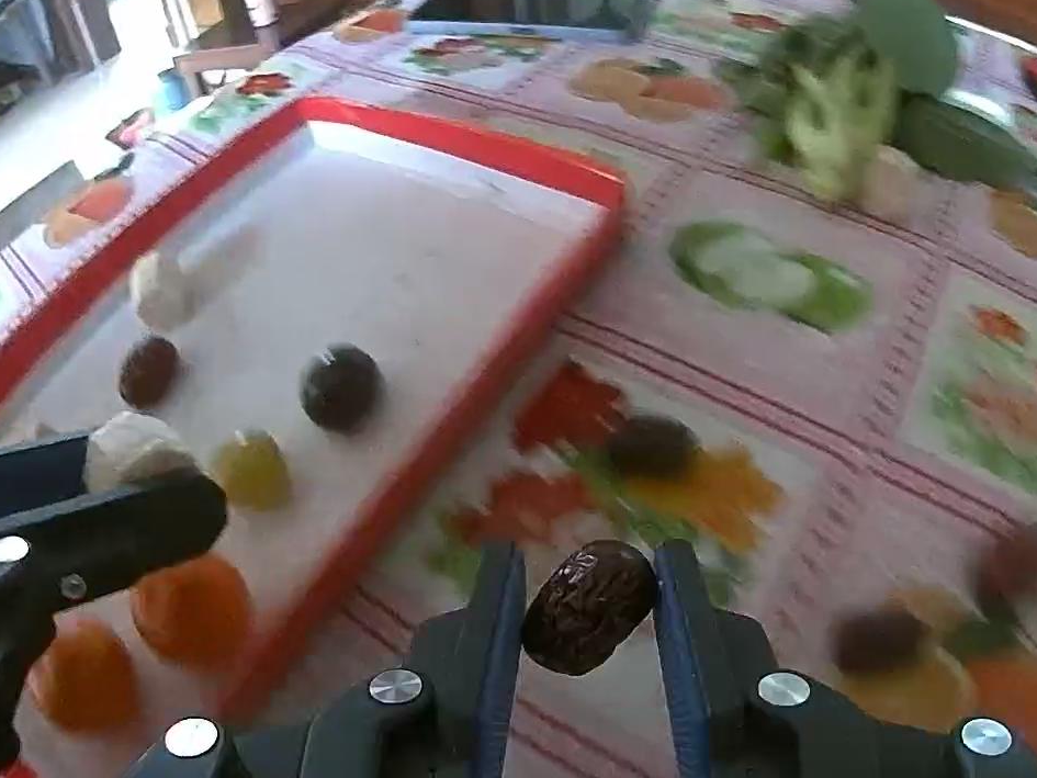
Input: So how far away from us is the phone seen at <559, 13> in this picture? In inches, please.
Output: 16.1 in.
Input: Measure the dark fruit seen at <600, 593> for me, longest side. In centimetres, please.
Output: 2.7 cm.
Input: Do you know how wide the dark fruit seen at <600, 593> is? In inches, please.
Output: 0.7 in.
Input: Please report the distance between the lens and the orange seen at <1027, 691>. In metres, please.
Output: 0.151 m.
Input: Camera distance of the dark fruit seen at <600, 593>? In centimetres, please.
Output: 11.2 cm.
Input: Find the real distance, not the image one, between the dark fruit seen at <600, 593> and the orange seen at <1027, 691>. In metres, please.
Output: 0.144 m.
